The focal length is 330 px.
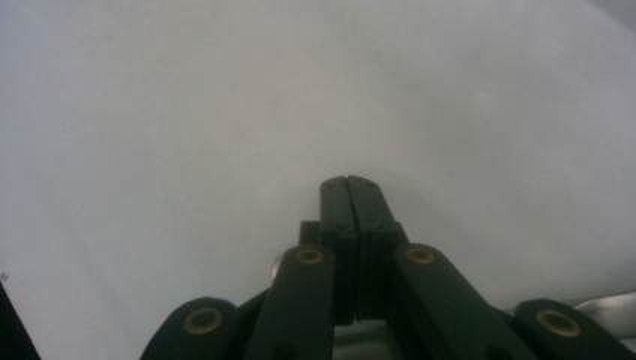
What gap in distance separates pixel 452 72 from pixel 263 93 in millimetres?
75

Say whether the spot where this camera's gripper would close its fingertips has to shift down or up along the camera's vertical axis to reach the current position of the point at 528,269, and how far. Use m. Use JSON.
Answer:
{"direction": "down", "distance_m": 0.023}

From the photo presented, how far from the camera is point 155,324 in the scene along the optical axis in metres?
0.117

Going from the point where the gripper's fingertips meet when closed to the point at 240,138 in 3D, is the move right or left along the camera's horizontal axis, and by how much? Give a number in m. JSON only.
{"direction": "left", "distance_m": 0.039}

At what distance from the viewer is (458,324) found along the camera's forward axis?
0.052 metres

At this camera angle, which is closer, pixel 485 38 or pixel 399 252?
pixel 399 252

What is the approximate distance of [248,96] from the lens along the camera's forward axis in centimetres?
13.4

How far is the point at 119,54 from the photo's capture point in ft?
0.476

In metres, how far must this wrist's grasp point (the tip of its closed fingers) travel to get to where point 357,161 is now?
0.018

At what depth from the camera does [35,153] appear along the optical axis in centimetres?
13.8

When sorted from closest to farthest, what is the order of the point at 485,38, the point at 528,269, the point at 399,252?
the point at 399,252 < the point at 528,269 < the point at 485,38

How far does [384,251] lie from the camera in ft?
0.249

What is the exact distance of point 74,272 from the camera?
124mm

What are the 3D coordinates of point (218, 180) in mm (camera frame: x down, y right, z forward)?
(0, -39, 127)

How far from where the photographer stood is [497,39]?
128 millimetres

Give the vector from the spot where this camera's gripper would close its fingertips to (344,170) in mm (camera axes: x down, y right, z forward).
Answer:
(-10, 1, 10)

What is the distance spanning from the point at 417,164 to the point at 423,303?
7.1cm

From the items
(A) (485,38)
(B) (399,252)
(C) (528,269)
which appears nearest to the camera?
(B) (399,252)

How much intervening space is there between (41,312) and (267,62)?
13.0 cm

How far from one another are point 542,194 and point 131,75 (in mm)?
171

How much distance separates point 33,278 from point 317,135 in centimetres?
12.3

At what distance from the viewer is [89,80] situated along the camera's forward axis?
0.472 ft

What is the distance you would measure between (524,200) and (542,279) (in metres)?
0.027

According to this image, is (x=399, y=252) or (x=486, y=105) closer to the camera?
(x=399, y=252)

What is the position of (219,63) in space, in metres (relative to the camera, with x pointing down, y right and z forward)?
(-0.050, -0.042, 0.139)

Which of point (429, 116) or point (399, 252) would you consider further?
point (429, 116)

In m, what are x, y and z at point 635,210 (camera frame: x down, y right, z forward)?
(0.010, 0.107, 0.109)
